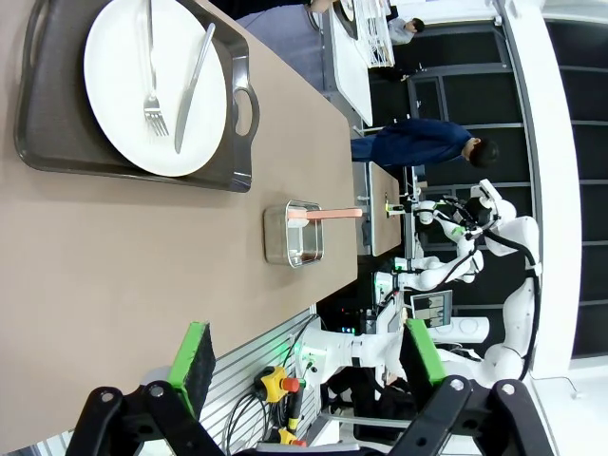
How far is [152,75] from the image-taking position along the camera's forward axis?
367 millimetres

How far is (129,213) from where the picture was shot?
0.367m

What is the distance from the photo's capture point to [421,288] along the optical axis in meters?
2.085

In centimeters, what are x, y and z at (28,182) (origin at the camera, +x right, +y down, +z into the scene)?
(-25.5, -4.7, 24.7)

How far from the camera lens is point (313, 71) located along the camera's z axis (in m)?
3.090

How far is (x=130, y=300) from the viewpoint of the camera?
14.22 inches

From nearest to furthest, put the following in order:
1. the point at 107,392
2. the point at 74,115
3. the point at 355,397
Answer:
the point at 107,392 < the point at 74,115 < the point at 355,397

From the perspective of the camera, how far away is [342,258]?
1.096 metres

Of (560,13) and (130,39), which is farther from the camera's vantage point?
(560,13)

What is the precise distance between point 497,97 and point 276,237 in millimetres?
4541

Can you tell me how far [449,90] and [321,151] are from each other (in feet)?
13.413

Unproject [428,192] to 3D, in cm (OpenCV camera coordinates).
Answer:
(166.9, -54.4, 435.5)

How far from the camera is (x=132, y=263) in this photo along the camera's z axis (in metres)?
0.368

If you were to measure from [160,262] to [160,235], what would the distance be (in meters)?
0.035

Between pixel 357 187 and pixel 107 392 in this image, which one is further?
pixel 357 187

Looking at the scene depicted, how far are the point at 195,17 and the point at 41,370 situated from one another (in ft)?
1.618

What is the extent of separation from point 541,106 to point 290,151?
13.678 feet

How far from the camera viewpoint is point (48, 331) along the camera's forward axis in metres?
0.259

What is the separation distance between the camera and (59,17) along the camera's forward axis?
24.6 centimetres

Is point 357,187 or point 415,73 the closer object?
point 357,187

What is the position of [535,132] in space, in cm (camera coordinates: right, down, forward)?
(283.2, -123.0, 341.9)

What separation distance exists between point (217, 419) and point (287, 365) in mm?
363

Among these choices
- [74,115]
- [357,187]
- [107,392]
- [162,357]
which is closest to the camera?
[107,392]
